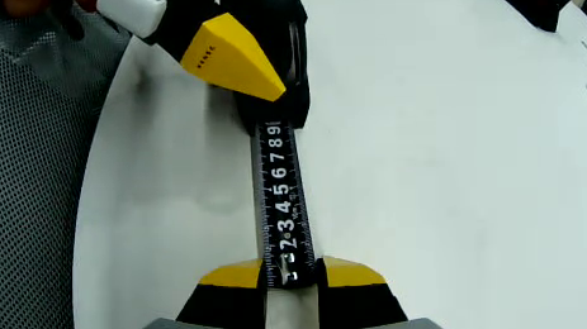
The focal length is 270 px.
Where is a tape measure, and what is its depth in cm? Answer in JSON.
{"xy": [289, 258], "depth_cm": 11.4}
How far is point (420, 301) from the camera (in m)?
0.106
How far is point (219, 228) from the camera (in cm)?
13.7
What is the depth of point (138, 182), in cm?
15.6
